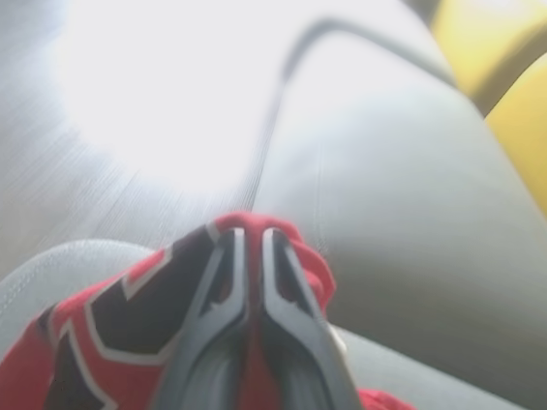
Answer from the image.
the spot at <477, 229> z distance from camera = 77.3 cm.
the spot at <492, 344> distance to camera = 63.3 cm.
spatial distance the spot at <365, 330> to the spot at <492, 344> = 17.3 cm.
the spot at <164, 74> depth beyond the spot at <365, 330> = 79.8 cm.
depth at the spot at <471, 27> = 178.9 cm.
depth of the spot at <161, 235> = 94.1 cm.
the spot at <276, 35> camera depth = 208.0 cm.
